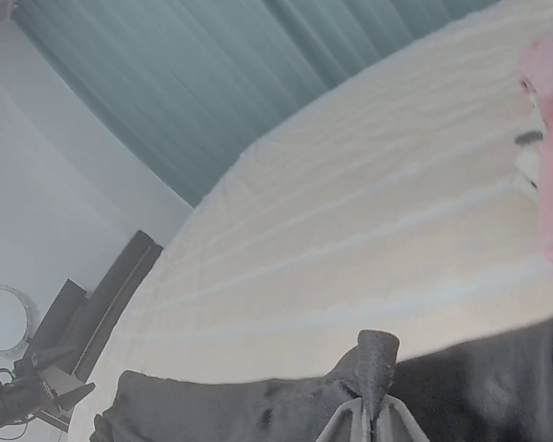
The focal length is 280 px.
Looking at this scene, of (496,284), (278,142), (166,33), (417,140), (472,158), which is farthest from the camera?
(166,33)

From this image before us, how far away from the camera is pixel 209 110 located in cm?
184.1

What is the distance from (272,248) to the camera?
0.369 m

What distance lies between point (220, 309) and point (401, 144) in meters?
0.307

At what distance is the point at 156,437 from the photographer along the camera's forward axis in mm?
257

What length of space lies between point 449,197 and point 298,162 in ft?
1.333

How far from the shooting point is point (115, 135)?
2.337 meters

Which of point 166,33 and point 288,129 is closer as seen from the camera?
point 288,129

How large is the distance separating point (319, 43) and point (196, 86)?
0.837 m

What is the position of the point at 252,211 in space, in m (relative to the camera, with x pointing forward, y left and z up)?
(0.559, 0.046, 0.018)

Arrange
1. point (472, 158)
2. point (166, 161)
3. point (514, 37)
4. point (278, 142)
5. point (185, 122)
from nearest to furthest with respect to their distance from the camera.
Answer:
point (472, 158), point (514, 37), point (278, 142), point (185, 122), point (166, 161)

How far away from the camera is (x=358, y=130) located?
1.515ft

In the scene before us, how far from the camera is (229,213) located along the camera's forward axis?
0.703m

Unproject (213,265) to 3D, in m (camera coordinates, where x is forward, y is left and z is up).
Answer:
(0.510, 0.114, -0.077)

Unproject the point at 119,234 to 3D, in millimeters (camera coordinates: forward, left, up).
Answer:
(2264, 1282, -78)

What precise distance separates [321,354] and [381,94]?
54.3 centimetres

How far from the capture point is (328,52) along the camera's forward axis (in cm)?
127.7

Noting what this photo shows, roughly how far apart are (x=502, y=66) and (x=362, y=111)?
0.949 feet

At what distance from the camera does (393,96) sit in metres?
0.480

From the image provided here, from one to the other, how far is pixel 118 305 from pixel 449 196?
2.380 metres

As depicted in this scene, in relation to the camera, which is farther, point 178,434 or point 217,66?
point 217,66

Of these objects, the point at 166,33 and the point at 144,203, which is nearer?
the point at 166,33

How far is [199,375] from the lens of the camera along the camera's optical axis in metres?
0.290
